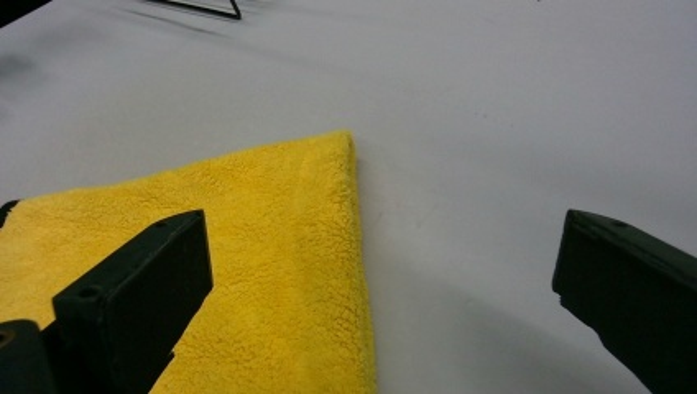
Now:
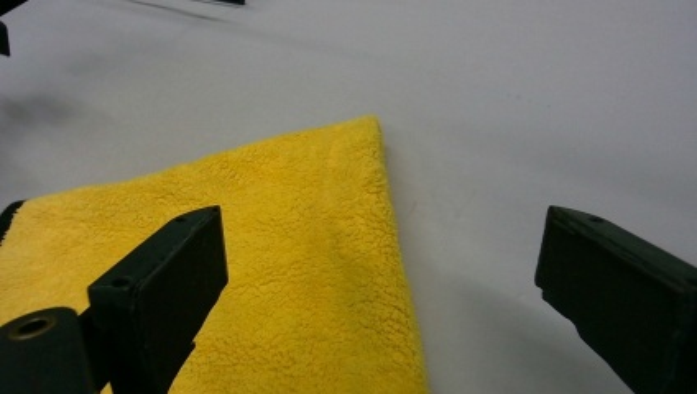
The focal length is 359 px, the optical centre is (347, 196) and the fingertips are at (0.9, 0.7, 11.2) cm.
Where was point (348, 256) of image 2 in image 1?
[309, 260]
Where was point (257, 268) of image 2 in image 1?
[228, 269]
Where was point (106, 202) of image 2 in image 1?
[94, 204]
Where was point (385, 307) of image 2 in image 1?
[337, 307]
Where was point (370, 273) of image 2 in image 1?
[326, 275]
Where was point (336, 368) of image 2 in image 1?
[290, 362]
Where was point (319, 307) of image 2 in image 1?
[281, 306]
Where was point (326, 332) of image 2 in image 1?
[285, 329]
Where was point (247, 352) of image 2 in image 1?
[212, 345]
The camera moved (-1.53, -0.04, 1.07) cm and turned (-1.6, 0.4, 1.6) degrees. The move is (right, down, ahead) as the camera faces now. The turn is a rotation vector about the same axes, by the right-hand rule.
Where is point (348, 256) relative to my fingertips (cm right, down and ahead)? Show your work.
Match in image 1: (309, 260)
Lens distortion: small
With the camera's turn undone = (309, 260) rotated by (1.6, -0.4, -1.6) degrees = (308, 251)
Parallax in x = 308 - 348 = -40 px
Pixels from centre = 308 - 347 = -39 px
Depth = (focal length · move right - pixels from centre · move ahead) / parallax = (359 · (-1.53) - (-39) · 1.07) / (-40) = (-549.27 - (-41.73)) / (-40) = -507.54 / (-40) = 12.7 cm
Right of the camera = (x - centre x) · depth / focal length = (348 - 347) · 12.7 / 359 = 0.0 cm
Down from the camera = (y - centre y) · depth / focal length = (256 - 196) · 12.7 / 359 = 2.1 cm
Offset = (right, down, depth) - fingertips = (0.0, 2.1, 12.7) - (0.9, 0.7, 11.2) = (-0.9, 1.4, 1.5) cm
Would the fingertips close on that exact spot? no
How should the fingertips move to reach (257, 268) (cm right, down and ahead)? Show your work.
Match in image 1: (228, 269)
Lens distortion: small
With the camera's turn undone = (228, 269) rotated by (1.6, -0.4, -1.6) degrees = (228, 262)
Parallax in x = 228 - 257 = -29 px
Pixels from centre = 228 - 347 = -119 px
Depth = (focal length · move right - pixels from centre · move ahead) / parallax = (359 · (-1.53) - (-119) · 1.07) / (-29) = (-549.27 - (-127.33)) / (-29) = -421.94 / (-29) = 14.5 cm
Right of the camera = (x - centre x) · depth / focal length = (257 - 347) · 14.5 / 359 = -3.6 cm
Down from the camera = (y - centre y) · depth / focal length = (268 - 196) · 14.5 / 359 = 2.9 cm
Offset = (right, down, depth) - fingertips = (-3.6, 2.9, 14.5) - (0.9, 0.7, 11.2) = (-4.5, 2.2, 3.3) cm
Would the fingertips close on that exact spot? no
